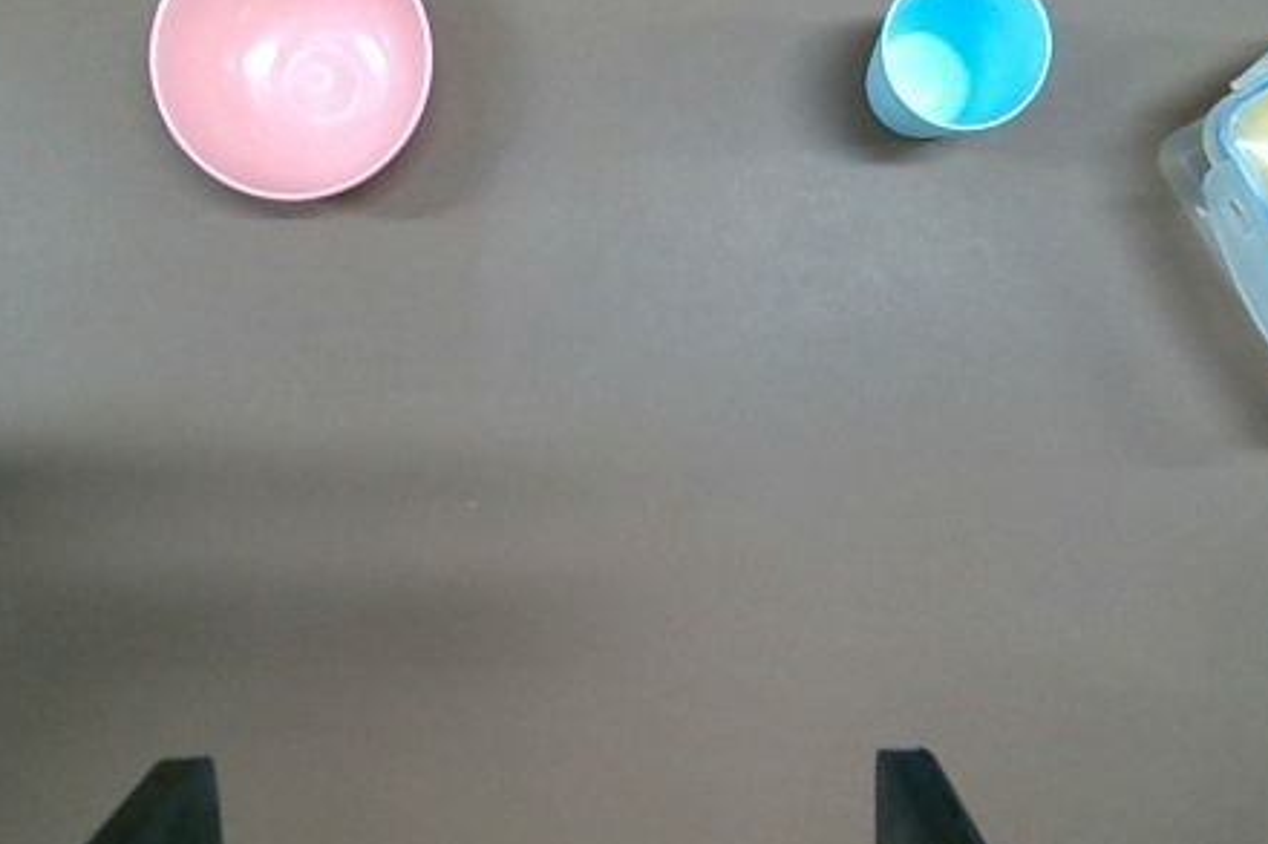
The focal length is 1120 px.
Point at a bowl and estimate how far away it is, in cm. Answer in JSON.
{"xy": [289, 56], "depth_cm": 56.6}
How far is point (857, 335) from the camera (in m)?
0.58
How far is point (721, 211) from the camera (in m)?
0.58
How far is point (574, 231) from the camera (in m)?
0.58
